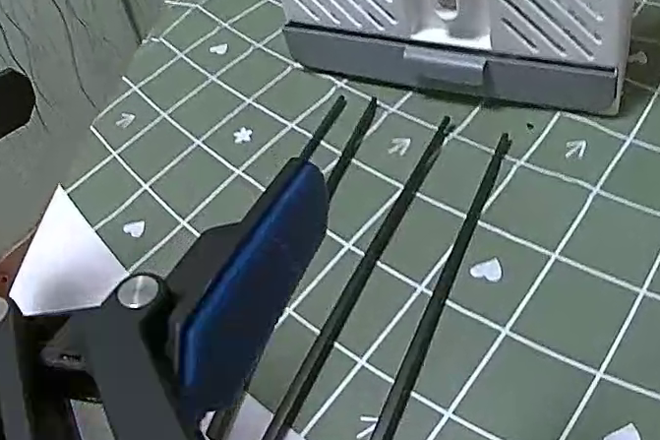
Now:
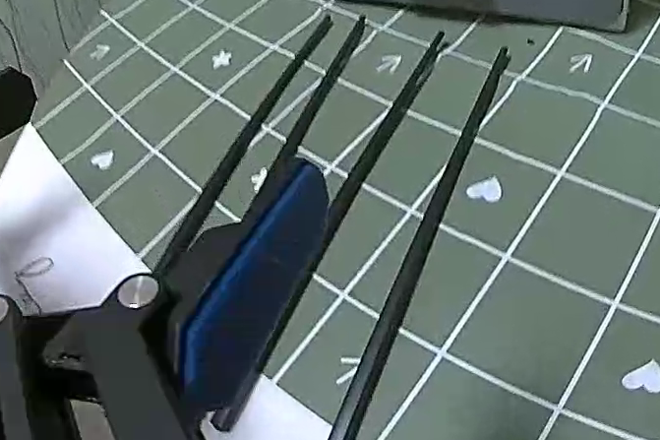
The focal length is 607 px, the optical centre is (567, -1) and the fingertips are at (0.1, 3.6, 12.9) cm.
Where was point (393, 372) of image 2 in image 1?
[406, 430]
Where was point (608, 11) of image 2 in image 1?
[602, 98]
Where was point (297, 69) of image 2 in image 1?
[314, 148]
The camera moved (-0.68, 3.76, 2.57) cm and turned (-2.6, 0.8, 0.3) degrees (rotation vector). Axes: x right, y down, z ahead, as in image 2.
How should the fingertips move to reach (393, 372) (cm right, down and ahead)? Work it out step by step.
Same point in image 1: (406, 430)
Lens distortion: too large to triangulate
Depth ~ 18.7 cm
Right of the camera ~ -6.4 cm
Down from the camera ~ 13.8 cm
Offset = (right, down, depth) - fingertips = (-6.4, 13.8, 18.7) - (0.1, 3.6, 12.9) = (-6.5, 10.2, 5.8) cm
Would the fingertips close on that exact spot? no
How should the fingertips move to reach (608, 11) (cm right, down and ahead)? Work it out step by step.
Same point in image 1: (602, 98)
Lens distortion: small
Without the rotation = (602, 98) rotated by (2.6, -0.8, -0.3) degrees = (594, 70)
Shift in y = 70 - 11 = 59 px
Pixels from centre = 70 - (-1) = 71 px
Depth = (focal length * move down - pixels from centre * move ahead) / shift = (607 * 3.76 - 71 * 2.57) / 59 = (2282.32 - 182.47) / 59 = 2099.85 / 59 = 35.6 cm
Right of the camera = (x - centre x) * depth / focal length = (608 - 567) * 35.6 / 607 = 2.4 cm
Down from the camera = (y - centre y) * depth / focal length = (11 - (-1)) * 35.6 / 607 = 0.7 cm
Offset = (right, down, depth) - fingertips = (2.4, 0.7, 35.6) - (0.1, 3.6, 12.9) = (2.3, -2.9, 22.7) cm
Would the fingertips close on that exact spot? no
